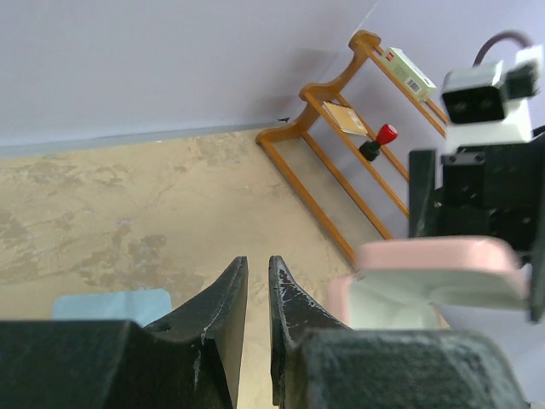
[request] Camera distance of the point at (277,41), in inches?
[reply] 25.3 in.
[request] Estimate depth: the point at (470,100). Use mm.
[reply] 255 mm.
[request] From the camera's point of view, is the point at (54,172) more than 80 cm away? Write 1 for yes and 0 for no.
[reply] 0
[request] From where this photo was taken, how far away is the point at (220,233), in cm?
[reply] 56.3 cm.
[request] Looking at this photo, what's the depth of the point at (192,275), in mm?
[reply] 487 mm.
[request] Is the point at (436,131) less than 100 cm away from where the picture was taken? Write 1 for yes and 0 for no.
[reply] 1
